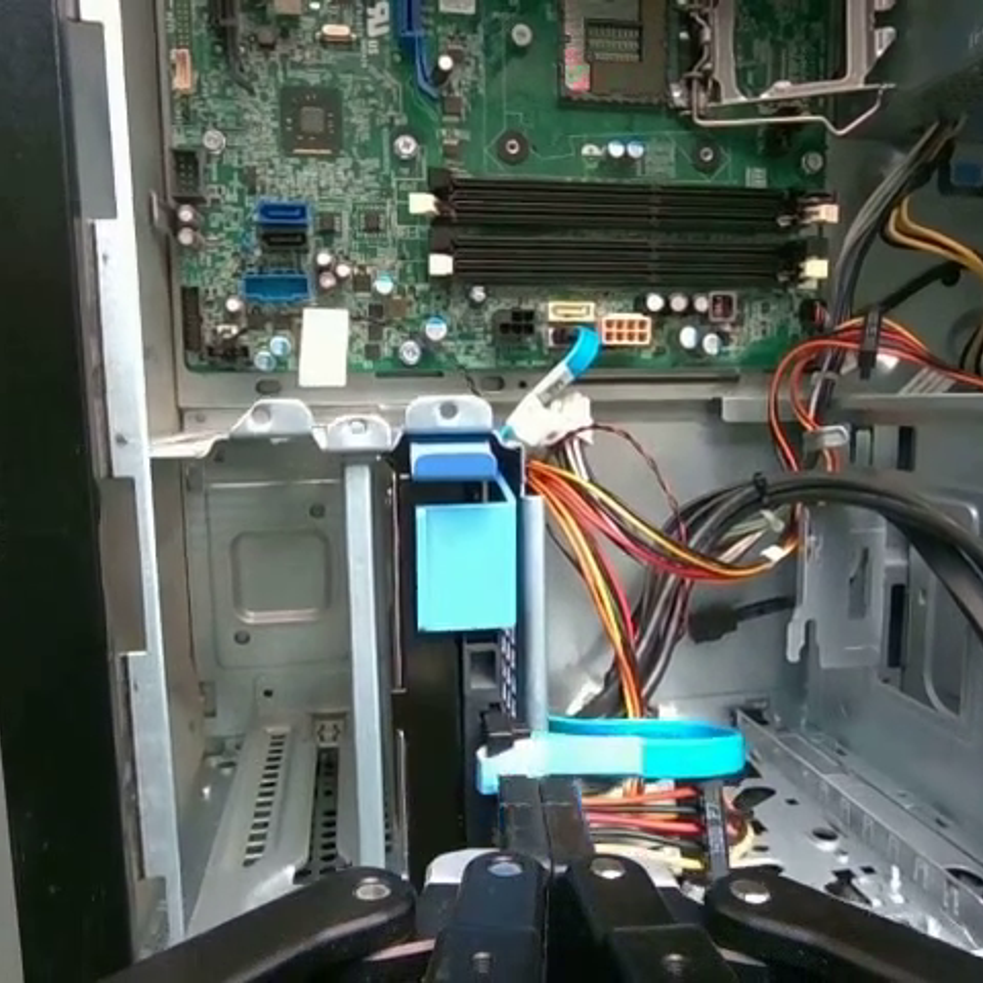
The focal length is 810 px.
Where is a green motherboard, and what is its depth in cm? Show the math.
Position in the image: (322, 113)
Edges: (171, 187), (820, 187)
Apparent size = 820 - 171 = 649 px
Physical size ~ 24.0 cm
Depth = focal length * physical size / apparent size = 810 * 24.0 / 649 = 30.0 cm
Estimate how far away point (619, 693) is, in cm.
26.5
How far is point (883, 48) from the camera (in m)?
0.28
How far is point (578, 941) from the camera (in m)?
0.10
